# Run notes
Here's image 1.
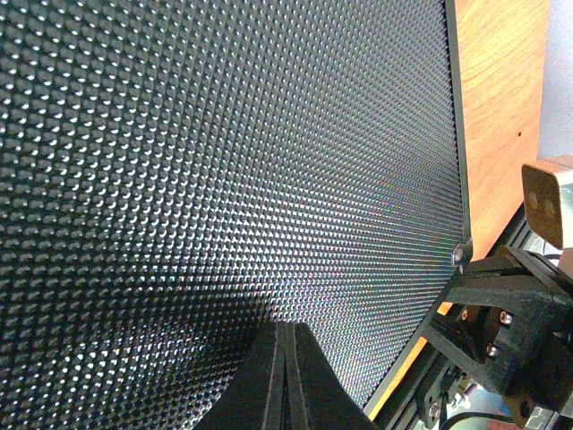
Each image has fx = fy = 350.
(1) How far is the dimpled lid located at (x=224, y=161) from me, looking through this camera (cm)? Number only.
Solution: 7.9
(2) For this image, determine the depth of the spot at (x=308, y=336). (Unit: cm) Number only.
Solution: 8.0
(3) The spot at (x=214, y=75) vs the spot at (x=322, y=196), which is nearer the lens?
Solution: spot at (x=214, y=75)
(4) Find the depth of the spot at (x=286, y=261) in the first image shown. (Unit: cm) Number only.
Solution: 9.8
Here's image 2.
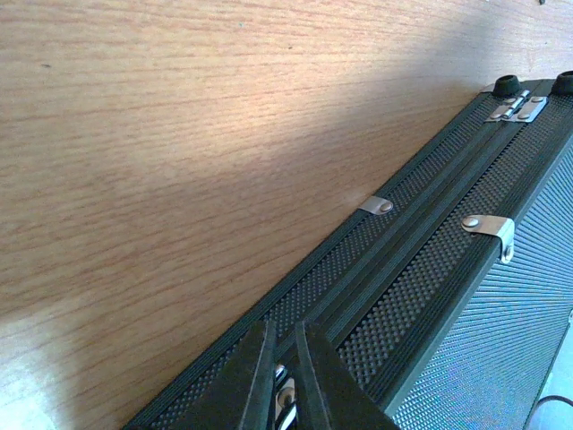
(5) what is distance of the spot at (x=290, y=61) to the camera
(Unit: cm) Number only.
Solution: 12.4
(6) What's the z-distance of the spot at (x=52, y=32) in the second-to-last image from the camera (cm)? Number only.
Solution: 5.2
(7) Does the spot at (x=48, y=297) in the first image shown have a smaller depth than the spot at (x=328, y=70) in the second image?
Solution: Yes.
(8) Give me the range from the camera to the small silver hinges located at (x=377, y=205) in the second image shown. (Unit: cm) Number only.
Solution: 16.2
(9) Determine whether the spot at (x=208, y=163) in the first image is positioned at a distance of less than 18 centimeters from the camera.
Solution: Yes.
